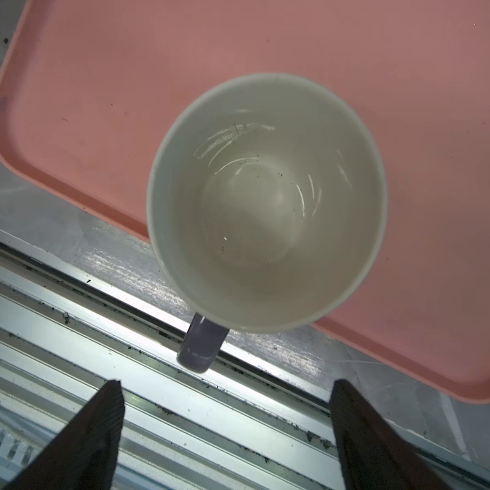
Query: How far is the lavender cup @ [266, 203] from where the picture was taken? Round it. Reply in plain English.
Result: The lavender cup @ [266, 203] has a depth from the camera of 7 inches.
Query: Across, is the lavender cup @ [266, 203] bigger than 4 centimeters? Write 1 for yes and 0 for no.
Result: 1
